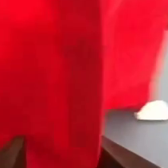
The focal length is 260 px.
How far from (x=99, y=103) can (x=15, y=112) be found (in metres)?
0.038

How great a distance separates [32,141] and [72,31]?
0.160ft

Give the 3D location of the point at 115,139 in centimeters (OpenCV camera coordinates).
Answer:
(3.6, 6.5, 31.3)

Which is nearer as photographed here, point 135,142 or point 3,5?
point 3,5

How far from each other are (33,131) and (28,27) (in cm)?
4.3

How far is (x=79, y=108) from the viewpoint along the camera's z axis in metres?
0.100

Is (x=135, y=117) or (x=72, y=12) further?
(x=135, y=117)

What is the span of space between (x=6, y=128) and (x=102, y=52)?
0.178 ft

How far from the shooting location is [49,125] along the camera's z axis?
0.106 meters

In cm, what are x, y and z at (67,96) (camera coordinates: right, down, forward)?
(-0.7, 0.5, 10.2)

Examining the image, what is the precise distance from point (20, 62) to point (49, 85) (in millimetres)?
15

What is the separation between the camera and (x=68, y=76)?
100mm

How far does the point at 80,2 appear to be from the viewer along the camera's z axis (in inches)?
3.73

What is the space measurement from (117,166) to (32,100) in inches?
1.74

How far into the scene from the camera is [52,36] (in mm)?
100

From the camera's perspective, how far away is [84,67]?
98 mm

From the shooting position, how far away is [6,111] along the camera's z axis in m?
0.112

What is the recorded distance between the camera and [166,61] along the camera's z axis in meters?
0.454

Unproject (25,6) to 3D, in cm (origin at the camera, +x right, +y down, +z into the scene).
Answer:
(-2.2, -2.9, 10.0)

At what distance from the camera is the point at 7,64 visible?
0.107 meters

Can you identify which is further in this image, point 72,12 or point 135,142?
point 135,142
